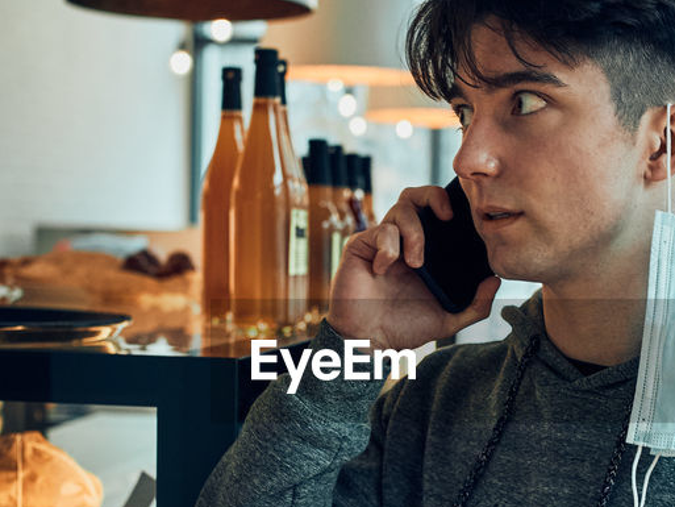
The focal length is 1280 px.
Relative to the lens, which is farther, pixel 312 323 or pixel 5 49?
pixel 5 49

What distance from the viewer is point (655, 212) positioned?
96 centimetres

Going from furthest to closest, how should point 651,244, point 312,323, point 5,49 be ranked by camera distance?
1. point 5,49
2. point 312,323
3. point 651,244

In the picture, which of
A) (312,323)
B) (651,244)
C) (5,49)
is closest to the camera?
(651,244)

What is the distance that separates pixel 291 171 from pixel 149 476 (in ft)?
1.48

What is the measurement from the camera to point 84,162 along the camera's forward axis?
21.4ft

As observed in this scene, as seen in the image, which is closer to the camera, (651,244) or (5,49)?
(651,244)

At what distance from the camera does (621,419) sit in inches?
39.0

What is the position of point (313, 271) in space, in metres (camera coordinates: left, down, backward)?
(0.03, 0.02, -1.49)

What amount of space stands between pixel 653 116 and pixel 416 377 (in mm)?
342

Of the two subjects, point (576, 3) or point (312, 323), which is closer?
point (576, 3)

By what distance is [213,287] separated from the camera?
4.64ft

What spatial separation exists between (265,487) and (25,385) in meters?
0.23

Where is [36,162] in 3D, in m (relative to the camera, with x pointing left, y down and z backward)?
(1.41, -0.42, -6.26)

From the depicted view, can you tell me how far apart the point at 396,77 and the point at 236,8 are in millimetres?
999

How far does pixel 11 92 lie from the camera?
6119 mm

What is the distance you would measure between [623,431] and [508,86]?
282mm

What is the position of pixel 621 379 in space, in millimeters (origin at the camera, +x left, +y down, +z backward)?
(-225, 99, -996)

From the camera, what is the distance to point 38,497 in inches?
47.2

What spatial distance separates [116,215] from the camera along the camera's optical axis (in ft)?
22.1

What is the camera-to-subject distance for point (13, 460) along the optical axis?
120 cm

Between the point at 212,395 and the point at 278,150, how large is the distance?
0.43 meters

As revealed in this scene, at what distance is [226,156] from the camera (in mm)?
1424
